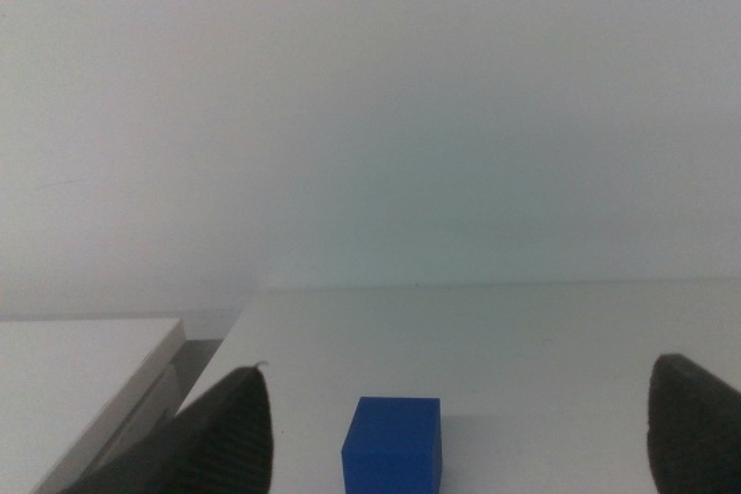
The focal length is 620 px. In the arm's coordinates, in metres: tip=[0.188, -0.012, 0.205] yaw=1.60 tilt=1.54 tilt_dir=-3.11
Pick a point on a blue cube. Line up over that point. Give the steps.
Blue cube: pixel (394, 442)
Going straight down, the gripper lands: below the picture
Offset right in the picture ≈ -0.028 m
Offset up in the picture ≈ 0.172 m
Picture right, in the arm's axes = (cos(yaw), sin(yaw)) = (cos(1.60), sin(1.60)) = (-0.029, 1.000)
Picture up, in the arm's axes = (-sin(yaw), cos(yaw)) = (-1.000, -0.029)
Move = offset right × picture right + offset up × picture up = -0.028 × (-0.029, 1.000) + 0.172 × (-1.000, -0.029) = (-0.171, -0.033) m
Target = tip + move = (0.188, -0.012) + (-0.171, -0.033) = (0.017, -0.045) m
Length of the move = √((-0.171)² + (-0.033)²) = 0.174 m
Already lined up (within 0.02 m)? 0.174 ≥ 0.02, so no
